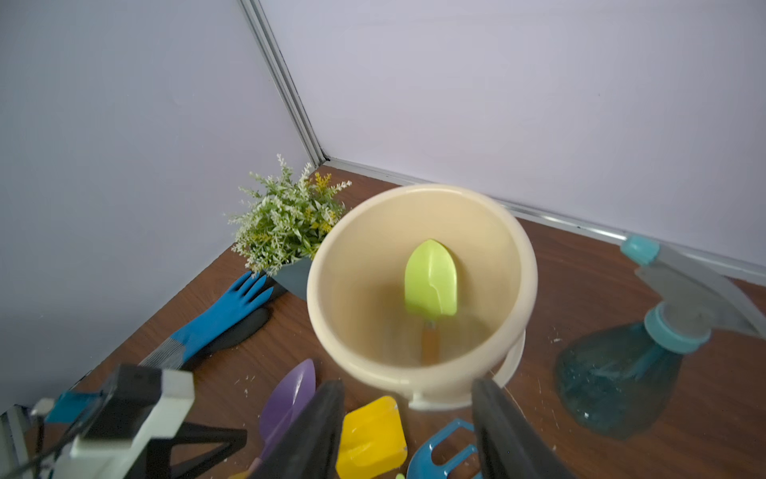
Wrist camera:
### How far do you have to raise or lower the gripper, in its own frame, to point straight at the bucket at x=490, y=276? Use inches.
down by 3.0

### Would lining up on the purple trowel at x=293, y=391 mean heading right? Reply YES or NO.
NO

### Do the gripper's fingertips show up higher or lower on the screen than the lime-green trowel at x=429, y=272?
lower

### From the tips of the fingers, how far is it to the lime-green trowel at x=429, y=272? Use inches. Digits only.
10.6

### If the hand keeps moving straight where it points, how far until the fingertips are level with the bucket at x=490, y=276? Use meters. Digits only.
0.184

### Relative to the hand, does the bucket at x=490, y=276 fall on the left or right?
right

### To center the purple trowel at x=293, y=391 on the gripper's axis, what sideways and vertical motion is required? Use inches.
left by 5.9, down by 10.4

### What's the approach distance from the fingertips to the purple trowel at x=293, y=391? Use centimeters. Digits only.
19.0

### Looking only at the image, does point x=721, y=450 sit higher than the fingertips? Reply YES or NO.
NO

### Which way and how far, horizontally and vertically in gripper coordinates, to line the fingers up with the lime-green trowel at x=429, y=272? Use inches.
right by 1.7, down by 4.2

